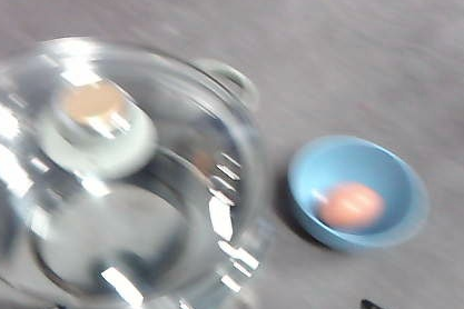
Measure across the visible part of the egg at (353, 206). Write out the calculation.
Real size: about 6.2 cm
Endpoints: (318, 206), (384, 206)
Size in pixels = 384 - 318 = 66 px
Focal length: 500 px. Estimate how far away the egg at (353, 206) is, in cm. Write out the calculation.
Distance = focal length * real size / size in pixels = 500 * 6.2 / 66 = 47.0 cm
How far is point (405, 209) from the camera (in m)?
0.46
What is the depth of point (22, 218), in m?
0.42
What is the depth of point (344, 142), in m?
0.49
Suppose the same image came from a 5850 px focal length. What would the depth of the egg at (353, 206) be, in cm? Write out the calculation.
Distance = focal length * real size / size in pixels = 5850 * 6.2 / 66 = 549.5 cm
